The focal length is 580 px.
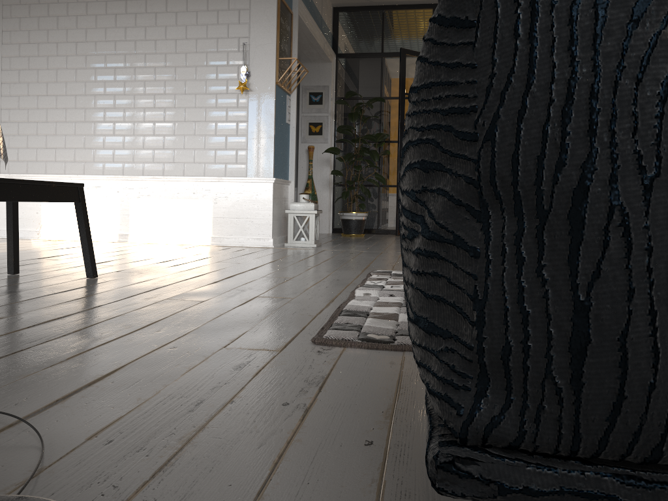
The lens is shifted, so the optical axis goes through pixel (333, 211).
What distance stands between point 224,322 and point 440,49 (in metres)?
1.54

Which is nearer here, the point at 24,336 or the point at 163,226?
the point at 24,336

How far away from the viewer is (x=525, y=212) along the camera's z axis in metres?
0.40

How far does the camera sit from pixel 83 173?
5210 mm

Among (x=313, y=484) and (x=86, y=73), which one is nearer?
(x=313, y=484)

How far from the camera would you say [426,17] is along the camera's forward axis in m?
7.46

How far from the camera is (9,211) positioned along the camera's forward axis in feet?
9.16

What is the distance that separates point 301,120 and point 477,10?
23.8 ft

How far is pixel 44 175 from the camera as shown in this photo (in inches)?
207

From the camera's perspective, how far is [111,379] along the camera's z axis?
1238 mm

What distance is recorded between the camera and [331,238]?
6.41 metres

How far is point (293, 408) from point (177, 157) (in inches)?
168

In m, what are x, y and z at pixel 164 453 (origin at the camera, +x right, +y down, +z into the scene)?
(-0.26, 0.37, 0.88)

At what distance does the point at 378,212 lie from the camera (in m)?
7.58

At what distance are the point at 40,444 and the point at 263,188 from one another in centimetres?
409

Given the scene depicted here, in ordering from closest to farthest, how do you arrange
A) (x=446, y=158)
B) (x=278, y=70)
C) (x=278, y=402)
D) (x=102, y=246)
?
(x=446, y=158)
(x=278, y=402)
(x=102, y=246)
(x=278, y=70)

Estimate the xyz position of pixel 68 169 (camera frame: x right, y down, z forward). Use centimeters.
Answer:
(-241, -37, 523)

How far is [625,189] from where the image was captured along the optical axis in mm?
365

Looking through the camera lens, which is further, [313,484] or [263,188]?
[263,188]

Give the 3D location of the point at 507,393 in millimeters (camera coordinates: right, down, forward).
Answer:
(121, 128, 403)

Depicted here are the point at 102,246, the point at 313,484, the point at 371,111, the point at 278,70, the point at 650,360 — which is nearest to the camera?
the point at 650,360

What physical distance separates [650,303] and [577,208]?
7cm

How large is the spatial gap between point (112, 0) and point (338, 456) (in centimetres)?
522
